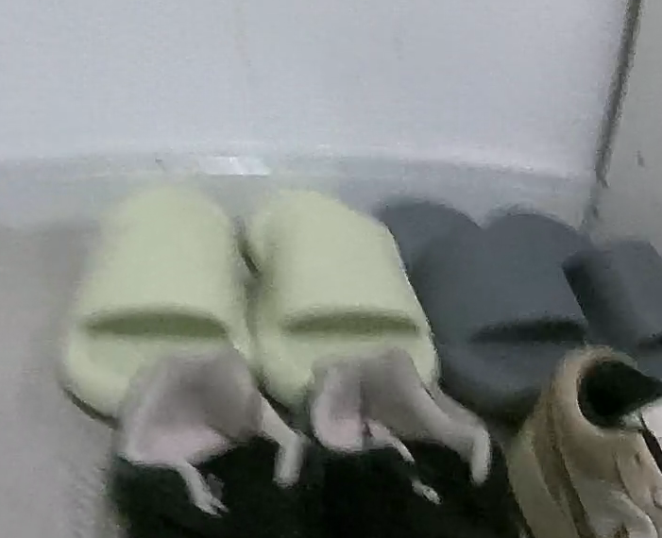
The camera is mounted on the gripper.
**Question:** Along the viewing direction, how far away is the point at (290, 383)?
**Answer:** 16.4 inches

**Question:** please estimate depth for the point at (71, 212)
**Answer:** 21.1 inches

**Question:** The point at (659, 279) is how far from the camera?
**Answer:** 21.0 inches

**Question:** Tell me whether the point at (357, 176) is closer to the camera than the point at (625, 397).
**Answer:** no

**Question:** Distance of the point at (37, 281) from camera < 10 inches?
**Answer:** no

